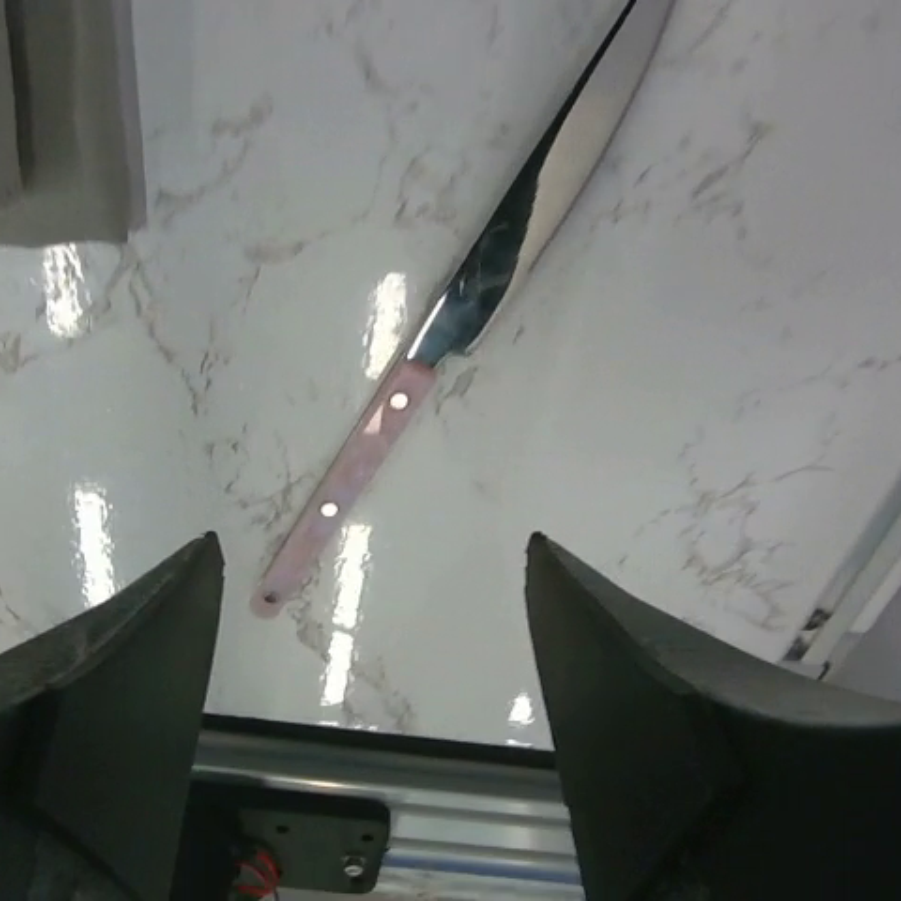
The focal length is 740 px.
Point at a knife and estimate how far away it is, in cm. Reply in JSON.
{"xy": [565, 154], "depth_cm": 18.3}
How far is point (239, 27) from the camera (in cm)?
17.0
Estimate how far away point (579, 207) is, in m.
0.19
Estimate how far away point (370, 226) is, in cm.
19.5
